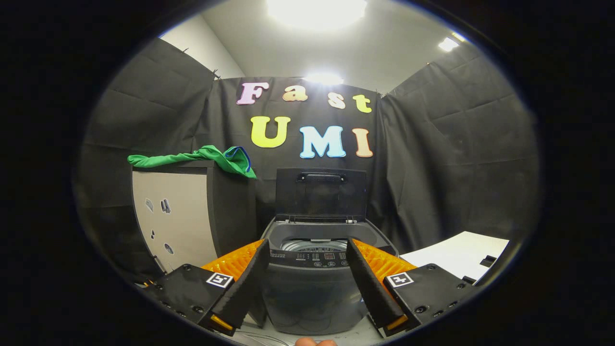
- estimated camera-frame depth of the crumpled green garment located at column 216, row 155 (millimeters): 261
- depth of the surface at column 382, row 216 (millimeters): 1182
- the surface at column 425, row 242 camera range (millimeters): 728
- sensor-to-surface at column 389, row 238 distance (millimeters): 1005
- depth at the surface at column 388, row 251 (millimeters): 345
